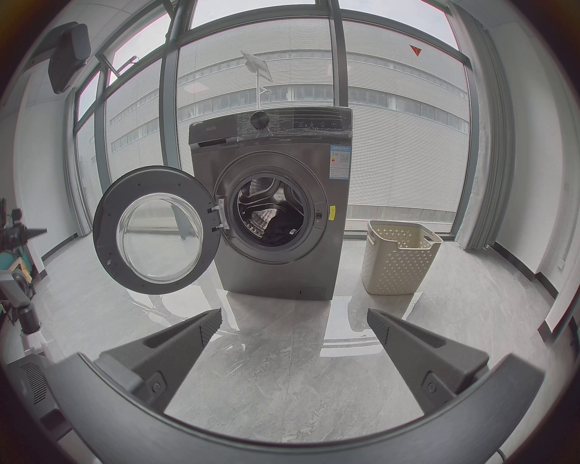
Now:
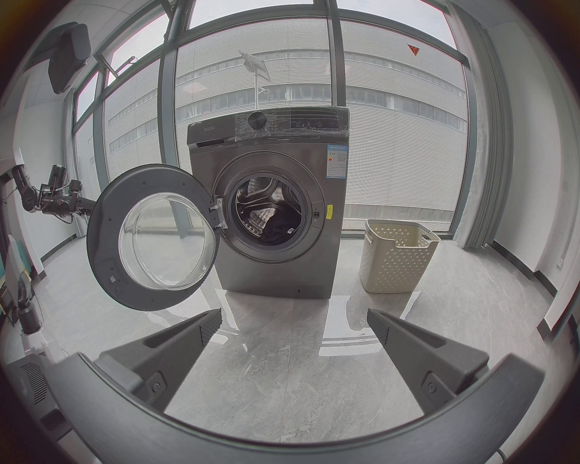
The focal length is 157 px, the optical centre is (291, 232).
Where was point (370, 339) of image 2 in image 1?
[372, 341]
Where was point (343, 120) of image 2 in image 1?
[347, 120]
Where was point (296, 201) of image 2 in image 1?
[298, 202]
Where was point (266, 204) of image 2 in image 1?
[268, 204]
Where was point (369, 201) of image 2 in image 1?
[371, 202]
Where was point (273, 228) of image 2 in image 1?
[275, 229]
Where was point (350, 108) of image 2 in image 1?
[352, 108]
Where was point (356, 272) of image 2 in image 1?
[358, 274]
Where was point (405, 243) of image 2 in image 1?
[408, 244]
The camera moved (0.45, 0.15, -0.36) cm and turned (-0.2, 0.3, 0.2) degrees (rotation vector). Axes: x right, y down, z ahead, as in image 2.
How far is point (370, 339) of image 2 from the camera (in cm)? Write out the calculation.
In image 1: (372, 341)
Lens distortion: too large to triangulate
Estimated depth ≈ 54.2 cm
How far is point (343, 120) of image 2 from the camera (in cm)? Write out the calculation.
In image 1: (347, 120)
Lens distortion: too large to triangulate
Estimated depth ≈ 41.2 cm
